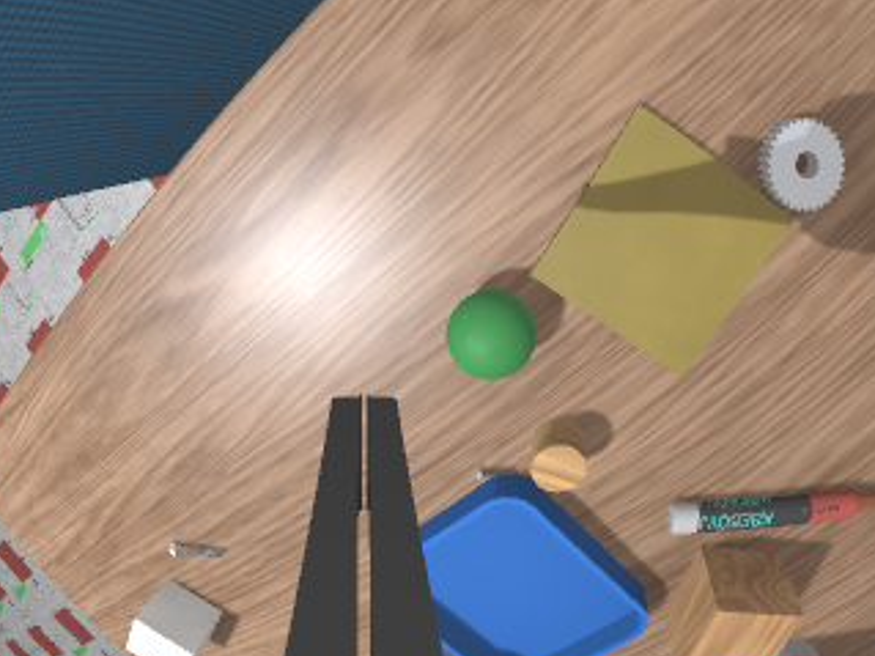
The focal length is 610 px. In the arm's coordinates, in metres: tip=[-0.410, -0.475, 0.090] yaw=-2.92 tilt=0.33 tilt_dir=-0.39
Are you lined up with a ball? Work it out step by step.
Ball: pixel (492, 333)
Going straight down, the gripper lands at: (441, 274)
Error right in the image ≈ 0.024 m
Error up in the image ≈ -0.012 m
Image right, in the arm's axes = (cos(yaw), sin(yaw)) = (cos(-2.92), sin(-2.92)) = (-0.976, -0.220)
Image up, in the arm's axes = (-sin(yaw), cos(yaw)) = (0.220, -0.976)
Move = error right × image right + error up × image up = 0.024 × (-0.976, -0.220) + (-0.012) × (0.220, -0.976) = (-0.026, 0.006) m
Goal = tip + move = (-0.410, -0.475) + (-0.026, 0.006) = (-0.436, -0.469) m
Length of the move = √((-0.026)² + 0.006²) = 0.027 m
Lined up (within 0.02 m)? 0.027 ≥ 0.02, so no
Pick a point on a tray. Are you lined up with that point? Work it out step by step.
Tray: pixel (525, 586)
Going straight down, the gripper lands at: (441, 274)
Error right in the image ≈ 0.053 m
Error up in the image ≈ -0.165 m
Image right, in the arm's axes = (cos(yaw), sin(yaw)) = (cos(-2.92), sin(-2.92)) = (-0.976, -0.220)
Image up, in the arm's axes = (-sin(yaw), cos(yaw)) = (0.220, -0.976)
Move = error right × image right + error up × image up = 0.053 × (-0.976, -0.220) + (-0.165) × (0.220, -0.976) = (-0.088, 0.149) m
Goal = tip + move = (-0.410, -0.475) + (-0.088, 0.149) = (-0.498, -0.326) m
Length of the move = √((-0.088)² + 0.149²) = 0.173 m
Lined up (within 0.02 m)? 0.173 ≥ 0.02, so no
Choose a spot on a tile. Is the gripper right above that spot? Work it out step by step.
Tile: pixel (662, 242)
Going straight down, the gripper lands at: (441, 274)
Error right in the image ≈ 0.091 m
Error up in the image ≈ 0.021 m
Image right, in the arm's axes = (cos(yaw), sin(yaw)) = (cos(-2.92), sin(-2.92)) = (-0.976, -0.220)
Image up, in the arm's axes = (-sin(yaw), cos(yaw)) = (0.220, -0.976)
Move = error right × image right + error up × image up = 0.091 × (-0.976, -0.220) + 0.021 × (0.220, -0.976) = (-0.084, -0.041) m
Goal = tip + move = (-0.410, -0.475) + (-0.084, -0.041) = (-0.494, -0.516) m
Length of the move = √((-0.084)² + (-0.041)²) = 0.093 m
Lined up (within 0.02 m)? 0.093 ≥ 0.02, so no
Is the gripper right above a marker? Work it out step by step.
Marker: pixel (772, 511)
Going straight down, the gripper lands at: (441, 274)
Error right in the image ≈ 0.168 m
Error up in the image ≈ -0.101 m
Image right, in the arm's axes = (cos(yaw), sin(yaw)) = (cos(-2.92), sin(-2.92)) = (-0.976, -0.220)
Image up, in the arm's axes = (-sin(yaw), cos(yaw)) = (0.220, -0.976)
Move = error right × image right + error up × image up = 0.168 × (-0.976, -0.220) + (-0.101) × (0.220, -0.976) = (-0.186, 0.062) m
Goal = tip + move = (-0.410, -0.475) + (-0.186, 0.062) = (-0.596, -0.413) m
Length of the move = √((-0.186)² + 0.062²) = 0.196 m
Lined up (within 0.02 m)? 0.196 ≥ 0.02, so no
